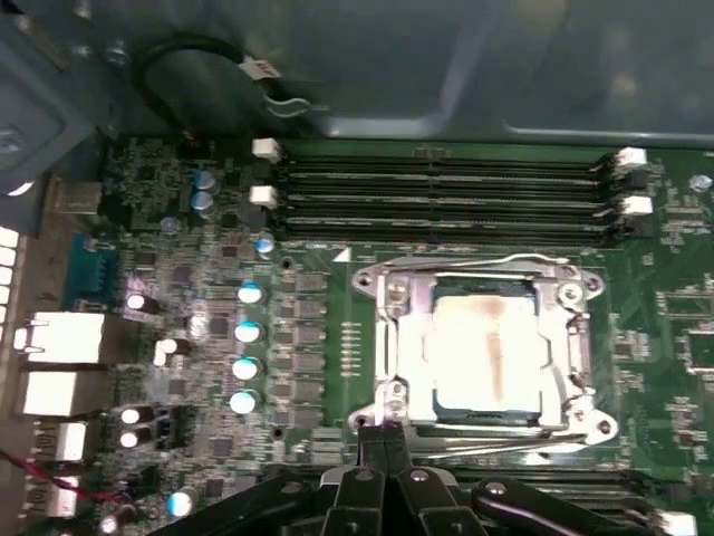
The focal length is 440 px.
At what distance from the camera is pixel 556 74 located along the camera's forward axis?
0.499 feet

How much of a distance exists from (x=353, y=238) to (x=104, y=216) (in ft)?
0.314

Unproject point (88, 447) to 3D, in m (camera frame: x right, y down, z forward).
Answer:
(-0.095, 0.063, 0.157)

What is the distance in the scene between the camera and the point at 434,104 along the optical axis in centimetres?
17.5

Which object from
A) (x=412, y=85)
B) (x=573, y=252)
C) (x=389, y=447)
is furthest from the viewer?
(x=573, y=252)

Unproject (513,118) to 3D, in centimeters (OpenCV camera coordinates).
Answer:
(6.5, -6.3, 18.1)

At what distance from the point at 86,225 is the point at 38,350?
0.053 meters

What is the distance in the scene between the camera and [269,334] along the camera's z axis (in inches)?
6.93

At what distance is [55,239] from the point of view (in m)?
0.161

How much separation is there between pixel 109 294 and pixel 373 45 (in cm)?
13.7

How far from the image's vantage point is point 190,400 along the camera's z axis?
0.171 metres

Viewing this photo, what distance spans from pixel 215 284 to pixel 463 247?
0.103 meters

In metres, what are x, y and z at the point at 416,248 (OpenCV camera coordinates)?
(0.026, -0.010, 0.183)

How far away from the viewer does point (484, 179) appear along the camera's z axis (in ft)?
0.620

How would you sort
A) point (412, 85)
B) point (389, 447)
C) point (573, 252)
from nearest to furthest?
point (389, 447), point (412, 85), point (573, 252)

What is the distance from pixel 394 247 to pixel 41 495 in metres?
0.154

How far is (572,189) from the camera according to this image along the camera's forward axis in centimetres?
18.7

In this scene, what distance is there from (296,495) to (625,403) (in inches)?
5.50

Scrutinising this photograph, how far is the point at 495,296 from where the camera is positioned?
17.2 centimetres

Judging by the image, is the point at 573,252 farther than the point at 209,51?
Yes

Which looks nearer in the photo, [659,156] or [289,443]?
[289,443]

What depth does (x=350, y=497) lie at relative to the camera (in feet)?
0.320

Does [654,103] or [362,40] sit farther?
[654,103]
